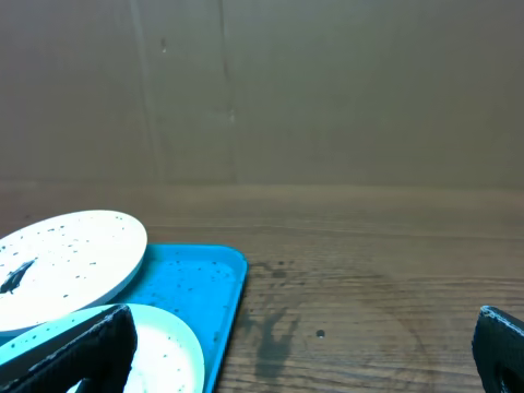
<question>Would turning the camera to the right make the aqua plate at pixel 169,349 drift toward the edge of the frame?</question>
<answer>yes</answer>
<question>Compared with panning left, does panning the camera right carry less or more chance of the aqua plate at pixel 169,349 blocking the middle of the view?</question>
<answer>less</answer>
